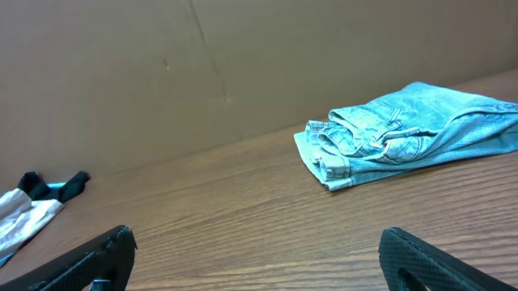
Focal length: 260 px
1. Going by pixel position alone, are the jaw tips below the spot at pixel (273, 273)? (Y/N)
N
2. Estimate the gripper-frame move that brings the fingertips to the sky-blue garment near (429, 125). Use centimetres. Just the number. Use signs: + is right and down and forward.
[+25.9, +6.6, +30.0]
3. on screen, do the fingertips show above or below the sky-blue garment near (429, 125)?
below
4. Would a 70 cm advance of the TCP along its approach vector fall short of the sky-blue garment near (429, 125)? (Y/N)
N
